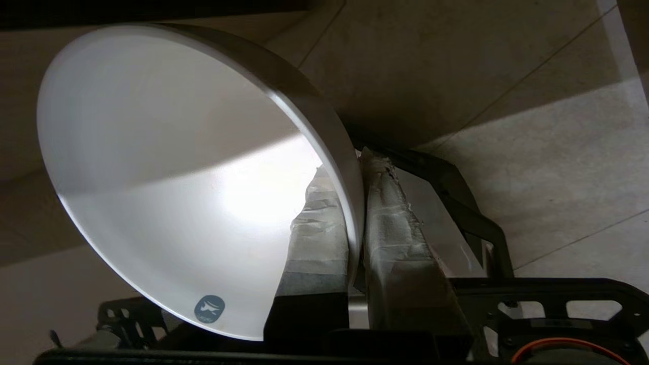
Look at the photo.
For this image, determine the depth of point x=489, y=188. Use inches. Digits only. 26.4
Along the viewing direction, how far away is point x=383, y=75, in inches? Digits only. 25.4
Please report the distance between the lens and point x=451, y=40. Use inches. Digits only. 22.5
what is distance of point x=447, y=160 to the camera
Use inches. Digits only. 26.5
